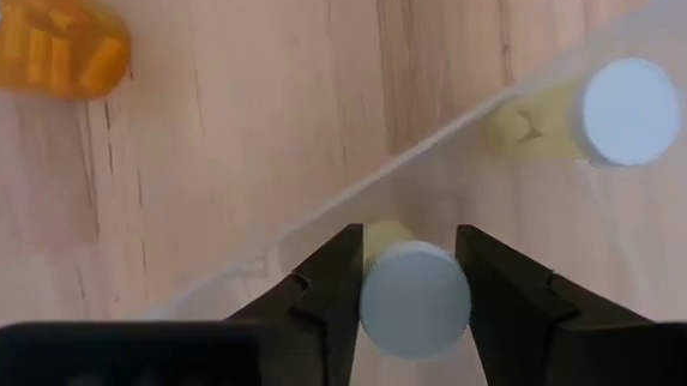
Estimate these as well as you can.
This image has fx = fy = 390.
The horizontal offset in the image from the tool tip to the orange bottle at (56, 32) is 11.0 cm to the left.
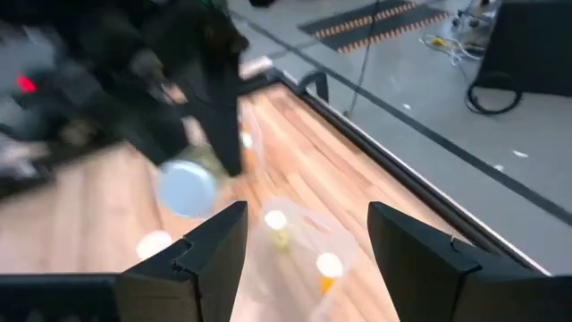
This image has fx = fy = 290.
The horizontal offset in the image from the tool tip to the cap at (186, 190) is 6.0 cm to the left.
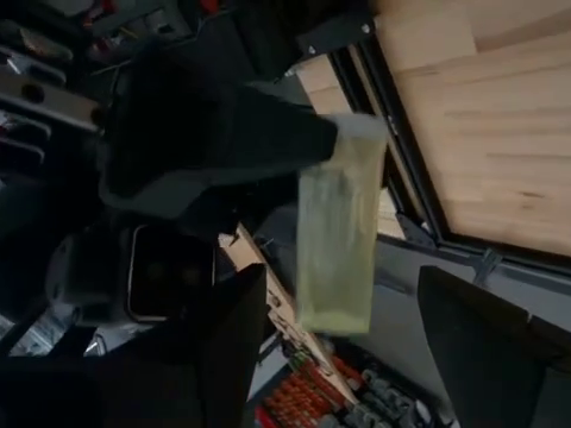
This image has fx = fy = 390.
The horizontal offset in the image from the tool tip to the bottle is 0.2 cm to the left.
